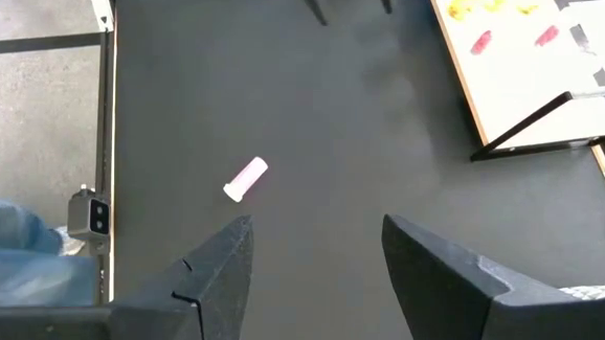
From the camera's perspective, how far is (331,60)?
0.549 m

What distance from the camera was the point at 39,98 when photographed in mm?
1368

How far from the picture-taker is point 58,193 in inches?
48.97

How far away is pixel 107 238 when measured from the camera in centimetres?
41.8

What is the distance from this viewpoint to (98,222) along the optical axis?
1.316 feet

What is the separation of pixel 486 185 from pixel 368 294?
23.3 centimetres

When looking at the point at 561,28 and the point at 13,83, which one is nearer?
the point at 561,28

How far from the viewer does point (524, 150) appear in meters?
0.502

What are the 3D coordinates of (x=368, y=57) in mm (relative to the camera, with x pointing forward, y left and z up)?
(556, -107, 182)

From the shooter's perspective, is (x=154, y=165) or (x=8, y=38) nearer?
(x=154, y=165)

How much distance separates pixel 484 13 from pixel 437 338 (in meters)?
0.606

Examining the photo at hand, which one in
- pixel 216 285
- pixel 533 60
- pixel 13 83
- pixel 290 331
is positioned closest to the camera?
pixel 216 285

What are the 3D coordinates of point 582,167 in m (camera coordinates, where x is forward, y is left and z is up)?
(0.515, -0.417, 0.003)

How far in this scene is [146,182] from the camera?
45.8cm

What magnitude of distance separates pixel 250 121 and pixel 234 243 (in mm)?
430

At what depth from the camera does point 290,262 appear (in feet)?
1.433

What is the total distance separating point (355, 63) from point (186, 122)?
0.278 m

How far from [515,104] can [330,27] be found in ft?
1.001

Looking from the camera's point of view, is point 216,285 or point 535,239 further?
point 535,239

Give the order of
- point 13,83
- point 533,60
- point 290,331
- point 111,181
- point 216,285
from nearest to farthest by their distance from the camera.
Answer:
point 216,285, point 290,331, point 111,181, point 533,60, point 13,83

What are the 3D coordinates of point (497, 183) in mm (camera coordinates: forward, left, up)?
(496, -281, -20)

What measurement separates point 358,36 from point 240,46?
0.640 feet

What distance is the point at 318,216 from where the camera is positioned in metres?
0.460
